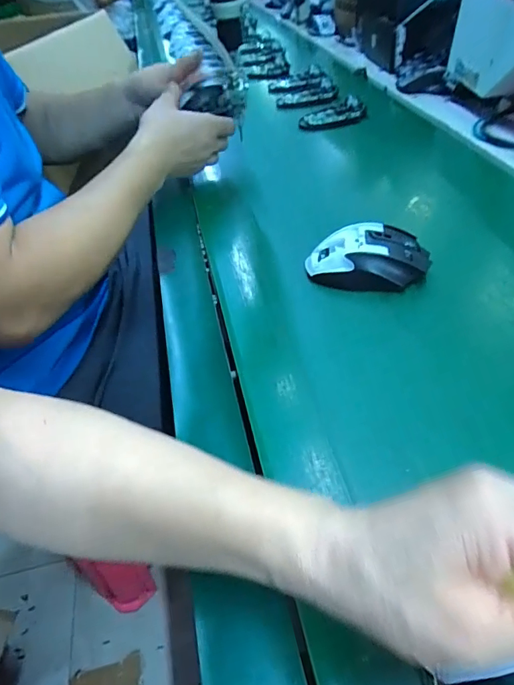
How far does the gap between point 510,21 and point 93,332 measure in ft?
2.25

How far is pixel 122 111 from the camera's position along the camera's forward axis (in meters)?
0.66

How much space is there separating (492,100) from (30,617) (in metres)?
1.34

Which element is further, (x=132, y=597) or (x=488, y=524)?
(x=132, y=597)

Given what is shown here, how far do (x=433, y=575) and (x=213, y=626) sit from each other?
0.425 ft

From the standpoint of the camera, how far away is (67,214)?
17.83 inches

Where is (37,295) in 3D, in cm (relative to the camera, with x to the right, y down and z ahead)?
(-21.0, -4.5, 43.5)

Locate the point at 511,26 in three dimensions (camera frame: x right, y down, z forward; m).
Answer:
(0.332, -0.412, 0.592)

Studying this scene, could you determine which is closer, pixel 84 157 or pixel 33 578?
pixel 84 157

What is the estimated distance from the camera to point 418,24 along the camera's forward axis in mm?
856

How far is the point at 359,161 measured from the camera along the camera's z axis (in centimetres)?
92.6

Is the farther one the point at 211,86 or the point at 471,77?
the point at 471,77

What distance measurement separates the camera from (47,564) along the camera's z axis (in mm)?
1059

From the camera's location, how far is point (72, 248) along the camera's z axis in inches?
17.88

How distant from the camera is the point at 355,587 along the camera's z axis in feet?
0.57

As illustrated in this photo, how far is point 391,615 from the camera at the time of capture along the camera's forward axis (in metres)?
0.17

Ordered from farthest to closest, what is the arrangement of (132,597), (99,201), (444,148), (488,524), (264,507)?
1. (132,597)
2. (444,148)
3. (99,201)
4. (264,507)
5. (488,524)

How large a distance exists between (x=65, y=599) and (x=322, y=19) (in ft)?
5.36

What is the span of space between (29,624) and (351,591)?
3.577 feet

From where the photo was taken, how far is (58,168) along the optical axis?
79.1 centimetres

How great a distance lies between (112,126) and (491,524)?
2.373ft

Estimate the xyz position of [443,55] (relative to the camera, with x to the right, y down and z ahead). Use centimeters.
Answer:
(33.3, -51.3, 81.2)

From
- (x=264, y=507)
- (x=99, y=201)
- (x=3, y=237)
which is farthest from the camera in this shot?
(x=99, y=201)
